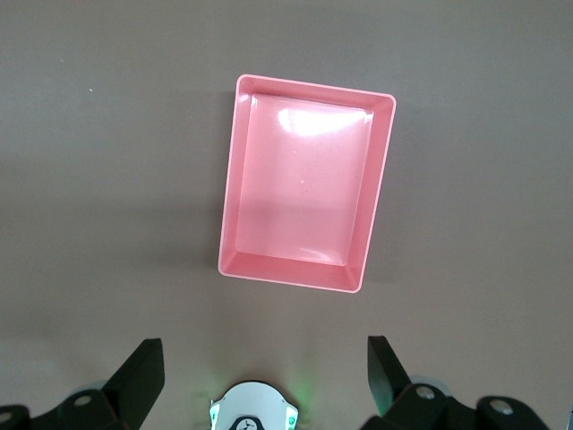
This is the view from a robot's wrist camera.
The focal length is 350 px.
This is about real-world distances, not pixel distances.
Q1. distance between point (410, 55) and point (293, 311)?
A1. 0.519 meters

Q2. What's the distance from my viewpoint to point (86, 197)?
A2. 0.661 meters

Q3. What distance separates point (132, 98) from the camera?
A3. 0.618 meters

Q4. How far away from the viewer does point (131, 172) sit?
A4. 0.648 meters

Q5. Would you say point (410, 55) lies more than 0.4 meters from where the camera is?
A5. Yes

